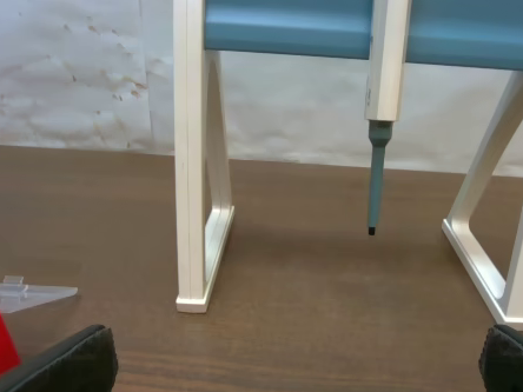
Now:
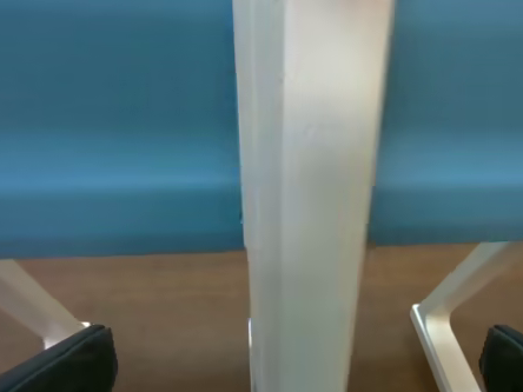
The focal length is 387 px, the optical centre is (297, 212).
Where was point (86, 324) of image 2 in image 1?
[224, 209]
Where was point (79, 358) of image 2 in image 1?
on the gripper
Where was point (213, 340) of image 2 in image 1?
[305, 225]
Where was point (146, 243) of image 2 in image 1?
[329, 52]
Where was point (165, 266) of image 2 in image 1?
[271, 192]
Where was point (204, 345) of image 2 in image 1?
[299, 226]
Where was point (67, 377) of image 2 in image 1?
on the gripper
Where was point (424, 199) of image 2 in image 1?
[433, 42]
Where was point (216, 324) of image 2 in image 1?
[306, 218]
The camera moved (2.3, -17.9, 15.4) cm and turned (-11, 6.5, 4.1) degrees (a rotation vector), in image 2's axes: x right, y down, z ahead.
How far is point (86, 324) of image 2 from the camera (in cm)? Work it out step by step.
In image 1: (224, 209)
Lens distortion: small
Corrected for the turn = (224, 209) rotated by (11, -6.5, -4.1) degrees = (173, 140)
Disparity in y = 140 - 324 = -184 px
Pixels from centre = 140 - 212 = -72 px
Depth = (focal length * move down - pixels from centre * move ahead) / disparity = (387 * (-17.9) - (-72) * 15.4) / (-184) = (-6927.3 - (-1108.8)) / (-184) = -5818.5 / (-184) = 31.6 cm
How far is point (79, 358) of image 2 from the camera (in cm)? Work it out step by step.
In image 1: it moves with the camera, so can't triangulate
Estimated depth ~ 8.2 cm
